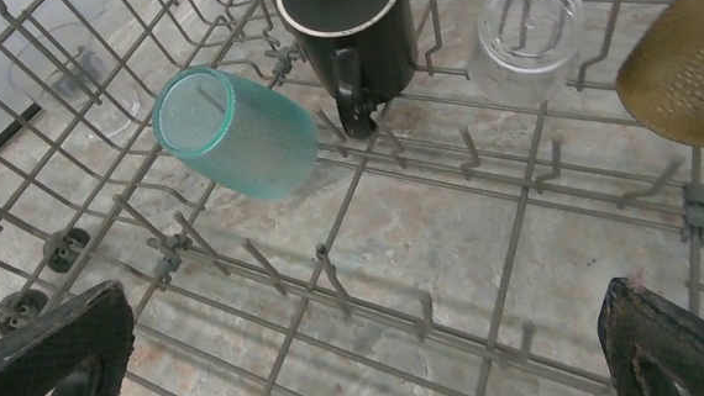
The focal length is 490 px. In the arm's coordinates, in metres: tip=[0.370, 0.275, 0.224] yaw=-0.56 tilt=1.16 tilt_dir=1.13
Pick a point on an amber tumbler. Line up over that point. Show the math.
Amber tumbler: at (689, 68)
Where the gripper would land: below the image
Error right in the image ~ 0.137 m
Error up in the image ~ 0.140 m
Image right, in the arm's axes = (cos(yaw), sin(yaw)) = (cos(-0.56), sin(-0.56)) = (0.847, -0.531)
Image up, in the arm's axes = (-sin(yaw), cos(yaw)) = (0.531, 0.847)
Move = error right * image right + error up * image up = 0.137 * (0.847, -0.531) + 0.140 * (0.531, 0.847) = (0.190, 0.046) m
Goal = tip + move = (0.370, 0.275) + (0.190, 0.046) = (0.560, 0.321) m
Length of the move = sqrt(0.190**2 + 0.046**2) = 0.195 m
Lined up before the move (within 0.02 m)? 0.195 >= 0.02, so no
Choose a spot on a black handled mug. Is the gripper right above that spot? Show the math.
Black handled mug: at (350, 6)
Where the gripper would land: below the image
Error right in the image ~ -0.028 m
Error up in the image ~ 0.206 m
Image right, in the arm's axes = (cos(yaw), sin(yaw)) = (cos(-0.56), sin(-0.56)) = (0.847, -0.531)
Image up, in the arm's axes = (-sin(yaw), cos(yaw)) = (0.531, 0.847)
Move = error right * image right + error up * image up = -0.028 * (0.847, -0.531) + 0.206 * (0.531, 0.847) = (0.086, 0.189) m
Goal = tip + move = (0.370, 0.275) + (0.086, 0.189) = (0.456, 0.464) m
Length of the move = sqrt(0.086**2 + 0.189**2) = 0.208 m
Lined up (within 0.02 m)? 0.208 >= 0.02, so no
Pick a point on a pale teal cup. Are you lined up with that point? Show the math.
Pale teal cup: at (236, 136)
Where the gripper would land: below the image
Error right in the image ~ -0.098 m
Error up in the image ~ 0.136 m
Image right, in the arm's axes = (cos(yaw), sin(yaw)) = (cos(-0.56), sin(-0.56)) = (0.847, -0.531)
Image up, in the arm's axes = (-sin(yaw), cos(yaw)) = (0.531, 0.847)
Move = error right * image right + error up * image up = -0.098 * (0.847, -0.531) + 0.136 * (0.531, 0.847) = (-0.011, 0.167) m
Goal = tip + move = (0.370, 0.275) + (-0.011, 0.167) = (0.359, 0.442) m
Length of the move = sqrt((-0.011)**2 + 0.167**2) = 0.167 m
Lined up (within 0.02 m)? 0.167 >= 0.02, so no
